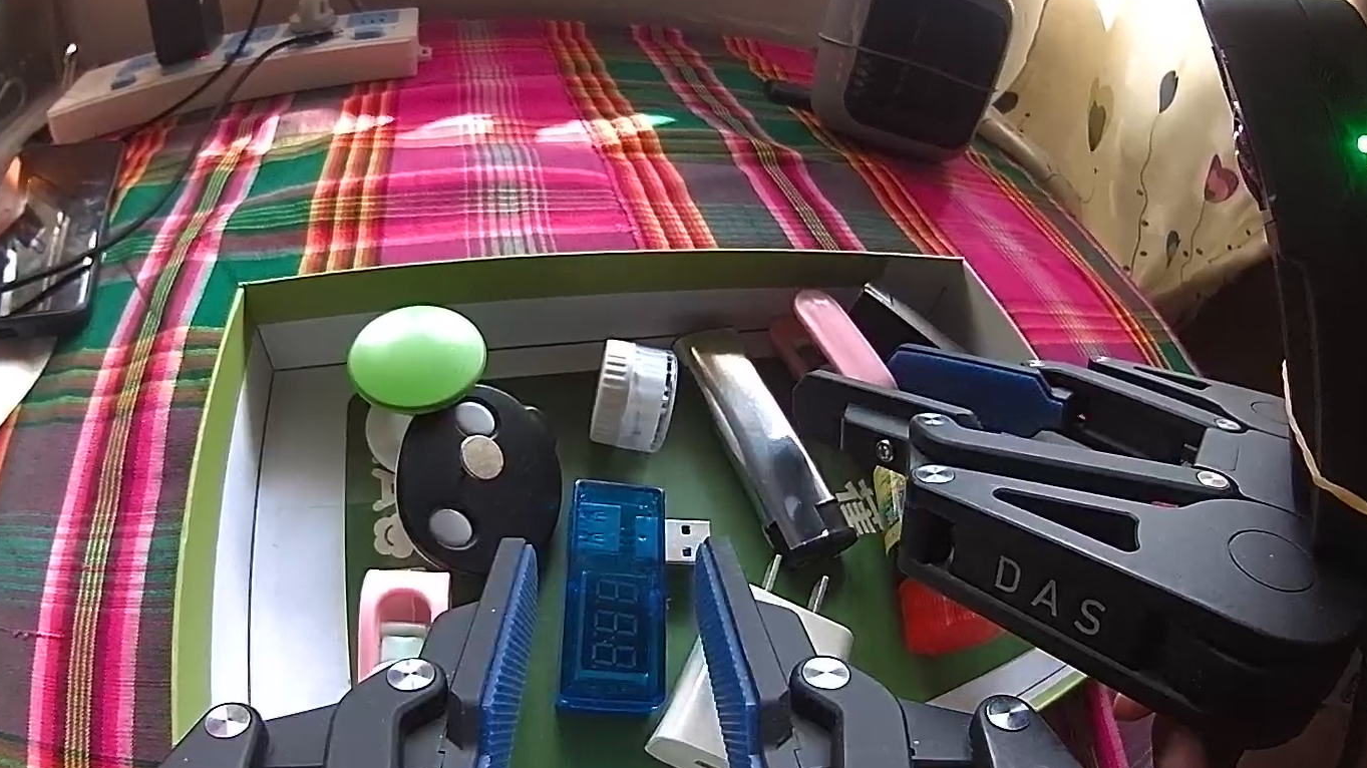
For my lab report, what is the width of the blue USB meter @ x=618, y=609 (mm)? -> around 22 millimetres
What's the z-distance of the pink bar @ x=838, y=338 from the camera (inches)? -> around 6.9 inches
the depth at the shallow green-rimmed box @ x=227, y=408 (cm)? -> around 12.9 centimetres
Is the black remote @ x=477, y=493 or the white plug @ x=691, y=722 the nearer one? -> the white plug
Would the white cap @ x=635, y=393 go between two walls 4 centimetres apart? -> yes
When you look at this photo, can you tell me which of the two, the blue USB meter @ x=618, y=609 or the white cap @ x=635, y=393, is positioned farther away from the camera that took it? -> the white cap
